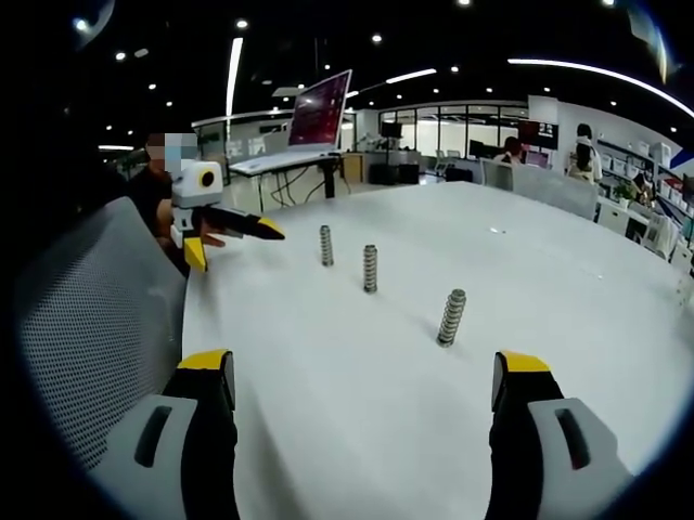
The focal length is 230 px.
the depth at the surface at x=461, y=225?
I'd estimate 484mm.
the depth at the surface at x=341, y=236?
I'd estimate 440mm.
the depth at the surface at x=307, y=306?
I'd estimate 253mm.
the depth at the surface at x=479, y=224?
I'd estimate 491mm.
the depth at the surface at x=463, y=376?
I'd estimate 156mm.
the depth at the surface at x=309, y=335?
I'd estimate 211mm.
